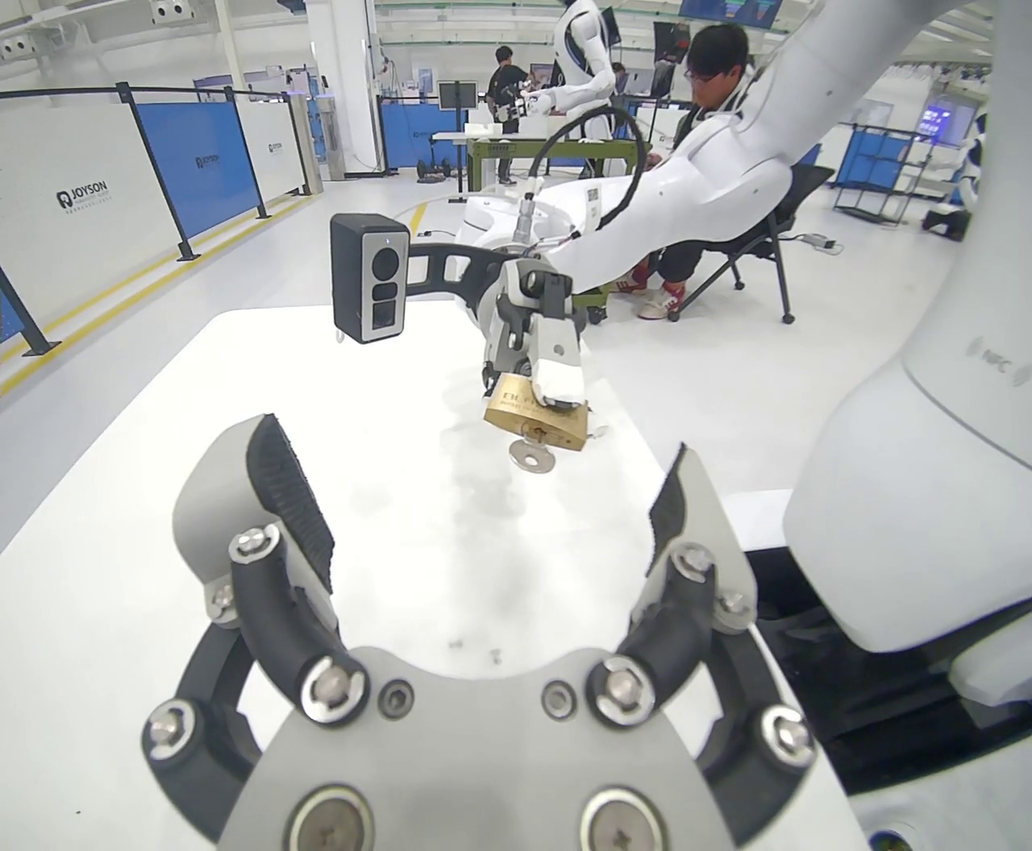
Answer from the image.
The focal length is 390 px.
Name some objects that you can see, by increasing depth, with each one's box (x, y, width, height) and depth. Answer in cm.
- green workbench: [468, 136, 169, 56]; 148.6 cm
- computer monitor: [601, 6, 21, 43]; 178.0 cm
- blue partition panel: [139, 102, 120, 135]; 264.8 cm
- white partition panel: [237, 101, 68, 100]; 347.1 cm
- computer monitor: [438, 81, 39, 29]; 359.5 cm
- blue partition panel: [836, 130, 73, 60]; 374.5 cm
- blue partition panel: [382, 102, 76, 66]; 451.3 cm

